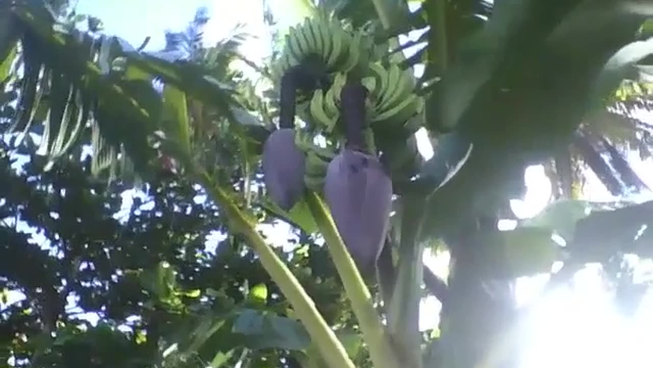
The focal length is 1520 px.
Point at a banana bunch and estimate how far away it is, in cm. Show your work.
Position in the image: (324, 46)
Edges: (284, 46), (373, 44)
Apparent size = √((373 − 284)² + (46 − 44)²) = 89 px
Physical size ≈ 27.9 cm
Depth = focal length × physical size / apparent size = 1520 × 27.9 / 89 = 476.5 cm
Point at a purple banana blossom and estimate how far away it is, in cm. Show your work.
Position in the image: (358, 187)
Edges: (349, 83), (366, 272)
Apparent size = √((366 − 349)² + (272 − 83)²) = 190 px
Physical size ≈ 52.2 cm
Depth = focal length × physical size / apparent size = 1520 × 52.2 / 190 = 417.6 cm
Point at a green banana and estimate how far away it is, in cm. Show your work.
Position in the image: (401, 111)
Edges: (374, 122), (422, 100)
Apparent size = √((422 − 374)² + (122 − 100)²) = 53 px
Physical size ≈ 16.5 cm
Depth = focal length × physical size / apparent size = 1520 × 16.5 / 53 = 473.2 cm
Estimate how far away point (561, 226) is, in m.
5.254
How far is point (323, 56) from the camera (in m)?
4.754
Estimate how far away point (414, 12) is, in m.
5.279
